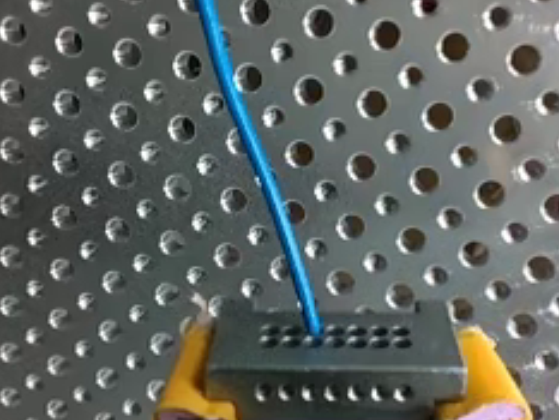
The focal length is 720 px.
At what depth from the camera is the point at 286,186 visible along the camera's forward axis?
22.7 cm

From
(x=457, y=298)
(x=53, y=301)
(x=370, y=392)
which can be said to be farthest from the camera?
(x=53, y=301)

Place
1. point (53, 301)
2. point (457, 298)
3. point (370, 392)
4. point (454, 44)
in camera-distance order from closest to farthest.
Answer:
point (370, 392), point (454, 44), point (457, 298), point (53, 301)

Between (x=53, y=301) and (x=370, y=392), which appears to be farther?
(x=53, y=301)

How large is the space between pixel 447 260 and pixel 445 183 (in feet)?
0.082

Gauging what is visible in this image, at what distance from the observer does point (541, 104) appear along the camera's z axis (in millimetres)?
201

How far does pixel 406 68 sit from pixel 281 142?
44mm

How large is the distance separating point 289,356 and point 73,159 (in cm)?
15.9

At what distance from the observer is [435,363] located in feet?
0.348

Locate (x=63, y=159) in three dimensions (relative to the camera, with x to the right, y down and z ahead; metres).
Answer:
(-0.071, -0.016, 0.245)

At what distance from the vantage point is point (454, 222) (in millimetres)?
219

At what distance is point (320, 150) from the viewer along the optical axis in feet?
0.721

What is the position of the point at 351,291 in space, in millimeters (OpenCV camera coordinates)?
(23, 27, 234)

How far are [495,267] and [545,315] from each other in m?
0.022

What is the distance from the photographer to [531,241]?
0.211 metres

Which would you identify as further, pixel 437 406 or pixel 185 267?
pixel 185 267

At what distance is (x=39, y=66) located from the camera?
239 millimetres

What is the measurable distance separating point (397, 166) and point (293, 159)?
0.107ft

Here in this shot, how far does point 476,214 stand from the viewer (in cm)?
21.3

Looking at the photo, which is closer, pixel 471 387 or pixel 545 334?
pixel 471 387

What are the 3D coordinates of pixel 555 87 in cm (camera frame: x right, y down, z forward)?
(7.6, -3.4, 19.5)

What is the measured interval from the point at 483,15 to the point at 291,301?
0.107 meters

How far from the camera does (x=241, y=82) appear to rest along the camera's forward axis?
8.82 inches
